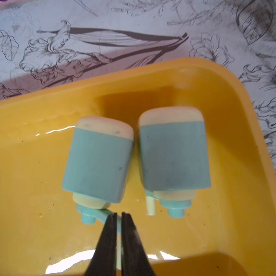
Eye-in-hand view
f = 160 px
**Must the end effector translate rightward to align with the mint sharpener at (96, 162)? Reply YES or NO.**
NO

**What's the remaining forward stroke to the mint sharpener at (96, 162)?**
It's 0.042 m.

